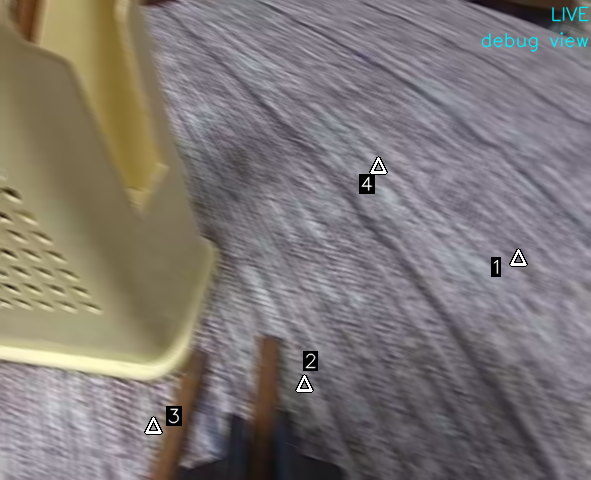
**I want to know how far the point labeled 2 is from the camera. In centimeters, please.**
~13.3 cm

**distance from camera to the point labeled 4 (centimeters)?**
~20.5 cm

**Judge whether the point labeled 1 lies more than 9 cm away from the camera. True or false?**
true

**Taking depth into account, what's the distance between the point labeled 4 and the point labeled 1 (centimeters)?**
~7.6 cm

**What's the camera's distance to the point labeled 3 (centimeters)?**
~12.7 cm

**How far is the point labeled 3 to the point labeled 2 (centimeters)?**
~4.8 cm

